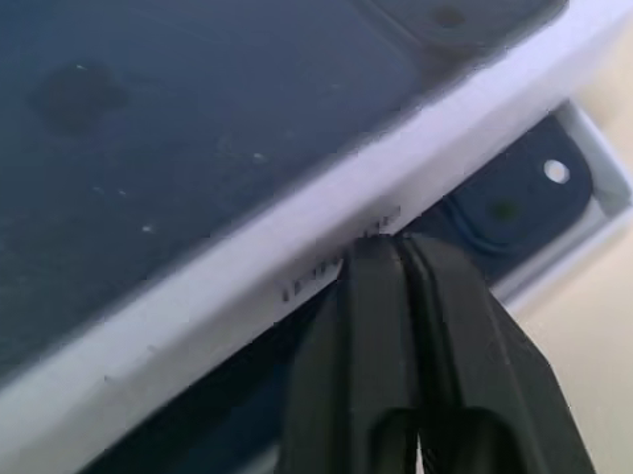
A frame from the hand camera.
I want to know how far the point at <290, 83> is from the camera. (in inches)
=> 3.8 inches, roughly.
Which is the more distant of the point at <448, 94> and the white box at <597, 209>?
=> The more distant is the white box at <597, 209>.
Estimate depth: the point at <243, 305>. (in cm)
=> Around 8.5 centimeters.
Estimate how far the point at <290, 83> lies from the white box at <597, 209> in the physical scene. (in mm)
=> Best guess: 83 millimeters.
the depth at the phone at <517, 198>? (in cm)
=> 11.8 centimeters.
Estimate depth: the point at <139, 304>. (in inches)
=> Its depth is about 3.2 inches.
